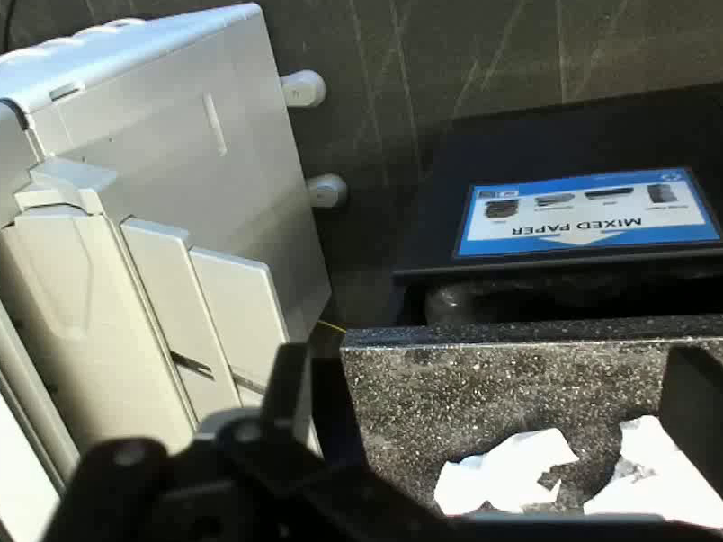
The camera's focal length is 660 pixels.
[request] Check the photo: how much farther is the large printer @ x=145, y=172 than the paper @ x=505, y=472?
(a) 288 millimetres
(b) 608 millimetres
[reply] (a) 288 millimetres
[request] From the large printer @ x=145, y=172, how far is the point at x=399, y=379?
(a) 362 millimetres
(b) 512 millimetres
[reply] (b) 512 millimetres
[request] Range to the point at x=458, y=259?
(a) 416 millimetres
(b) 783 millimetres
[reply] (b) 783 millimetres
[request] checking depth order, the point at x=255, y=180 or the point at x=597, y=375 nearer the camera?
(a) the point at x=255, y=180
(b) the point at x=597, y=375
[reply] (b) the point at x=597, y=375
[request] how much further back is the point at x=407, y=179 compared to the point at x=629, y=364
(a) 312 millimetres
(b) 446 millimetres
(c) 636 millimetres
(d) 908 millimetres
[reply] (d) 908 millimetres
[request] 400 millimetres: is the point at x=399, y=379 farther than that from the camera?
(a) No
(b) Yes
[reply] (b) Yes
